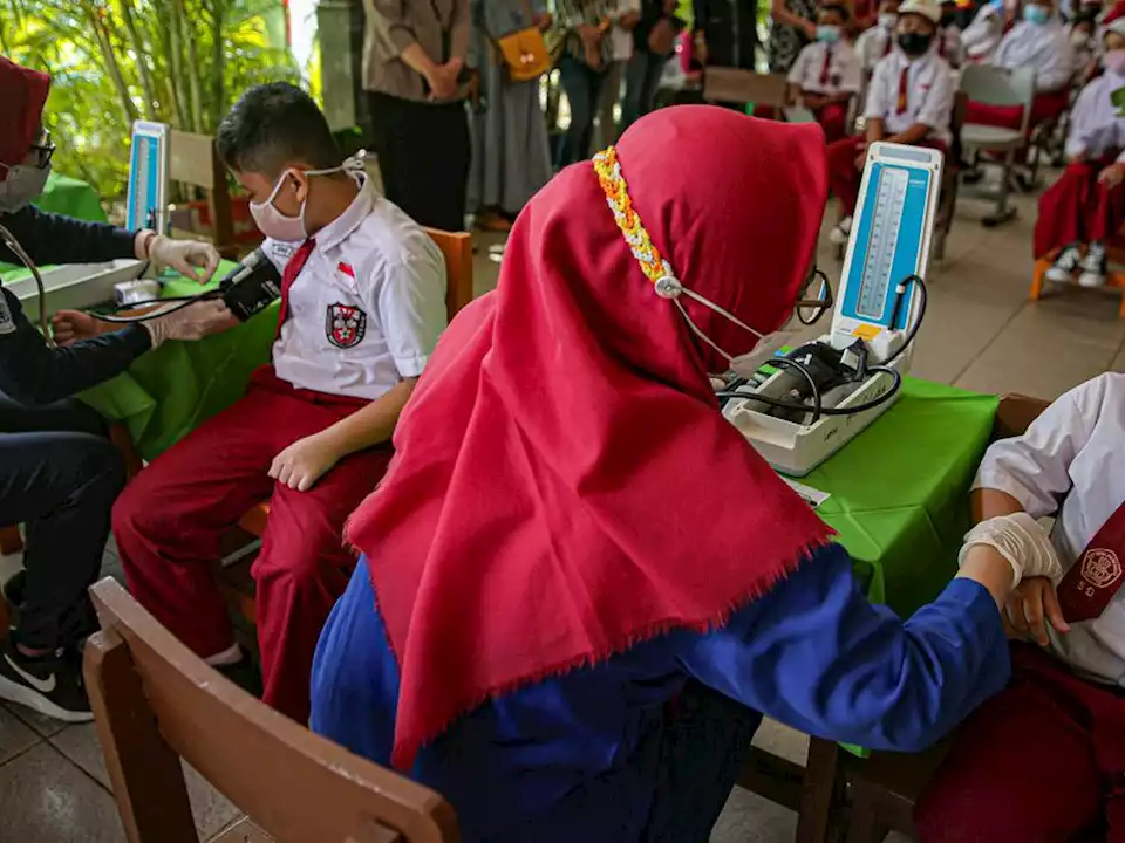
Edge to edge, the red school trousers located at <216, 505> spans 0.4 metres.
